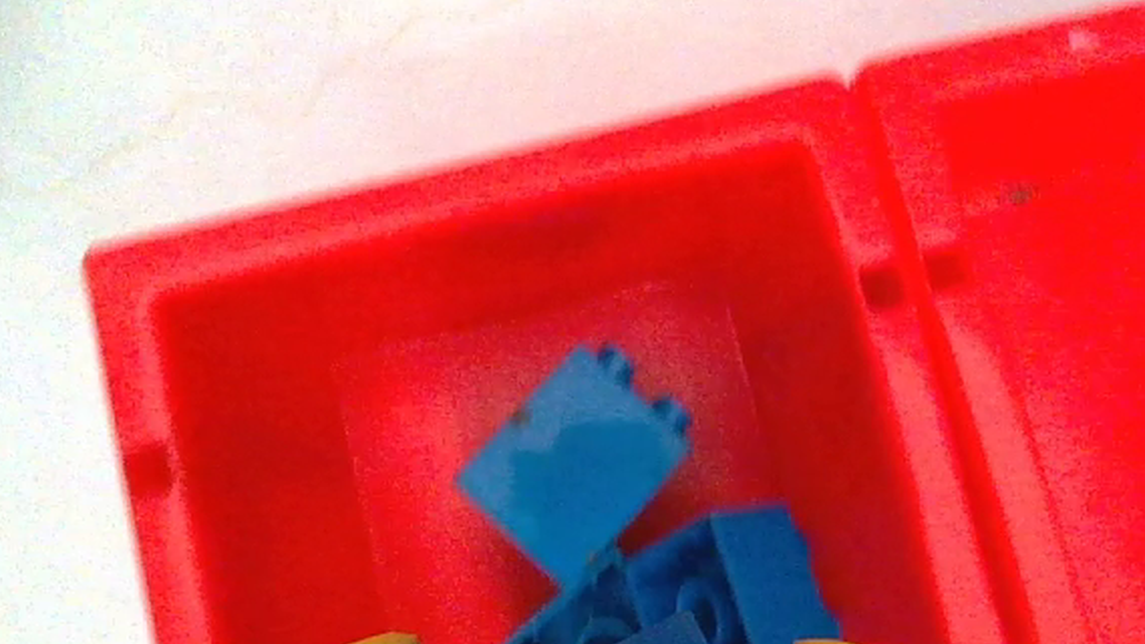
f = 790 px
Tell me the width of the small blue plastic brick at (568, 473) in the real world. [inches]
Best guess: 1.5 inches.

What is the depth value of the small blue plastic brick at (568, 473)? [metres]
0.156 metres from the camera.

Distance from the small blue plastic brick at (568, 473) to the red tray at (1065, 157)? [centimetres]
Around 13.0 centimetres, point to point.

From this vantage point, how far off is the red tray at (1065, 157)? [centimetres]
Depth: 17.4 centimetres.

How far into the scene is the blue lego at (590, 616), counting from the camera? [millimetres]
Somewhere near 163 millimetres.

